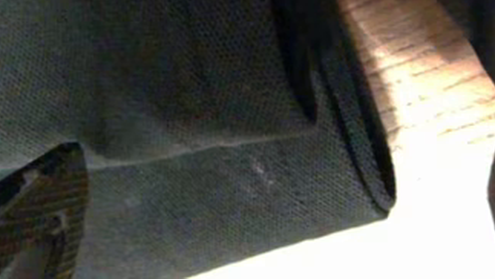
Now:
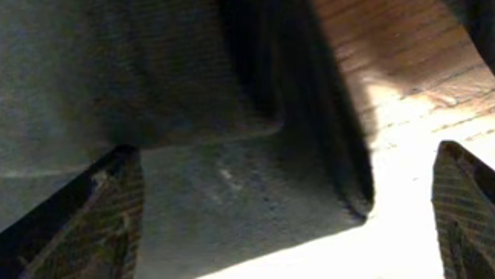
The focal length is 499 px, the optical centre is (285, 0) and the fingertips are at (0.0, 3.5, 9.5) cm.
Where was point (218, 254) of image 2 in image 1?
[248, 243]
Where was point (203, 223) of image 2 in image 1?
[234, 214]
